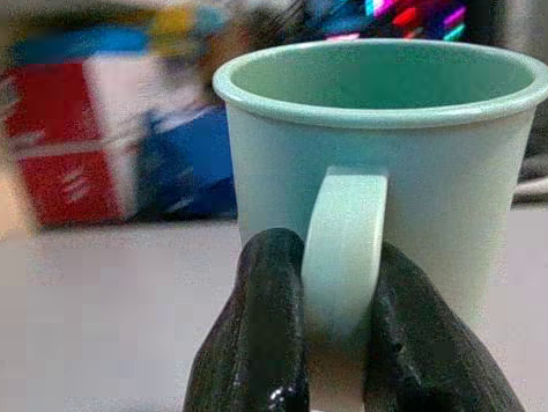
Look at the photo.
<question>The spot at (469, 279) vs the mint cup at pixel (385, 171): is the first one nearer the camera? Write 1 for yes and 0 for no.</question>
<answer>0</answer>
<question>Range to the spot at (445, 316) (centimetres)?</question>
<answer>6.5</answer>
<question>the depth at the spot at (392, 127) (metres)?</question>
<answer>0.088</answer>
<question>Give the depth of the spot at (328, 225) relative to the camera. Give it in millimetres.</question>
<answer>77</answer>
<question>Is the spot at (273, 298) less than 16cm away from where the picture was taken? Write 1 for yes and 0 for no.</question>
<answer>1</answer>
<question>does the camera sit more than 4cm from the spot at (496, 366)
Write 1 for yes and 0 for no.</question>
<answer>1</answer>
